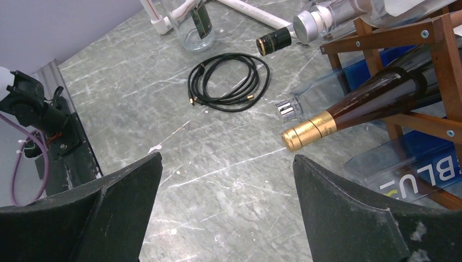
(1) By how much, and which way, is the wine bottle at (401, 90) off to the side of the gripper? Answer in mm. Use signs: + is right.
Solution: +198
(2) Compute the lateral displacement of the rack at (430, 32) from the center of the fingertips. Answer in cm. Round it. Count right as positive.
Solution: +18
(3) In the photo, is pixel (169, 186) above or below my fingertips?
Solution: Below.
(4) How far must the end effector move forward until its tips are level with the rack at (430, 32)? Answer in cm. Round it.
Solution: 12
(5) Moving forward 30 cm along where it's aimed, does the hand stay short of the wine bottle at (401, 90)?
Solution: No.
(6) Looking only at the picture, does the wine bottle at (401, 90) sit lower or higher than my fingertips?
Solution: Higher.
